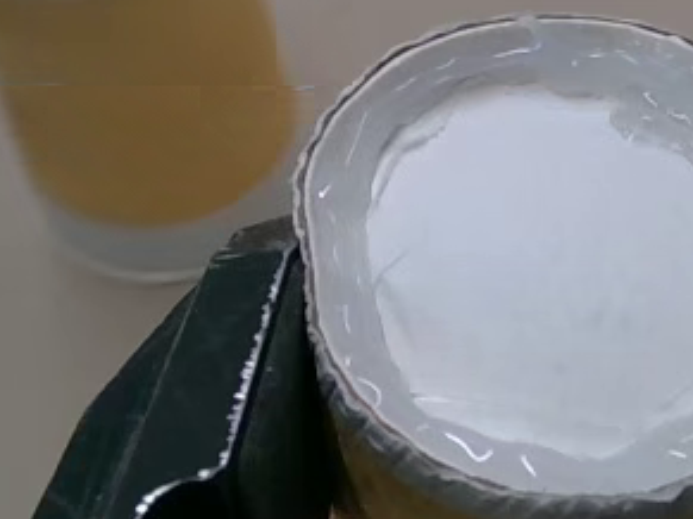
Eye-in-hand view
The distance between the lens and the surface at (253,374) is 3 inches.
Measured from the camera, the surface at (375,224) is 3 inches away.
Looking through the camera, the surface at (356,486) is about 3 inches away.
